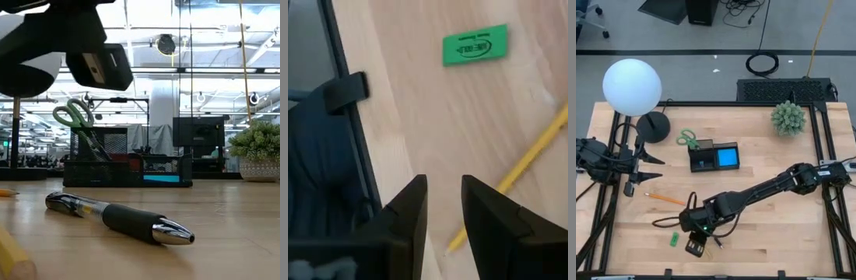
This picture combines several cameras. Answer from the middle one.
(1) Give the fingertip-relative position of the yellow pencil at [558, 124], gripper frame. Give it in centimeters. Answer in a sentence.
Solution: Relative to the gripper's fingertips, the yellow pencil at [558, 124] is positioned 7.3 cm to the right, 1.2 cm up and 4.8 cm forward.
